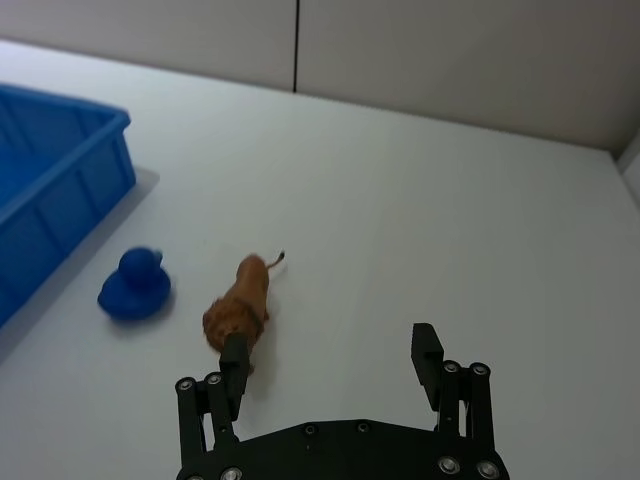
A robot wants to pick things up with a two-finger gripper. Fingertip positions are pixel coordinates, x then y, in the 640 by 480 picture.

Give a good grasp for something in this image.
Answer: [[74, 305], [192, 276]]

